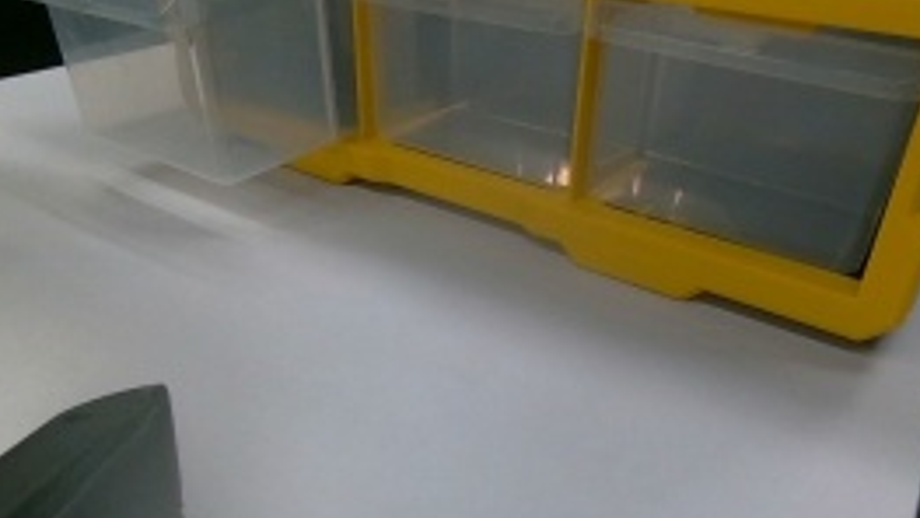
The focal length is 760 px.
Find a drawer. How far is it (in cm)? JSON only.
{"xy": [197, 50], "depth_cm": 29.8}
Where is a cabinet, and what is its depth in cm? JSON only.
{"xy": [715, 239], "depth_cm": 29.4}
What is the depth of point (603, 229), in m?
0.308
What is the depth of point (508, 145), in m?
0.337
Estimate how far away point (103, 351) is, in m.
0.267
